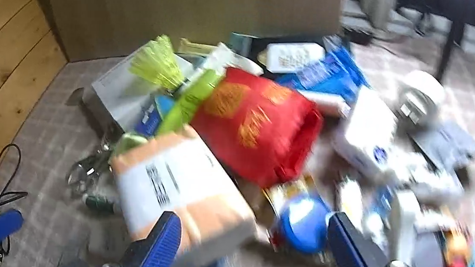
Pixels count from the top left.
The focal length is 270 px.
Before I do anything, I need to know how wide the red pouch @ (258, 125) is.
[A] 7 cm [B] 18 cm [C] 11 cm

C

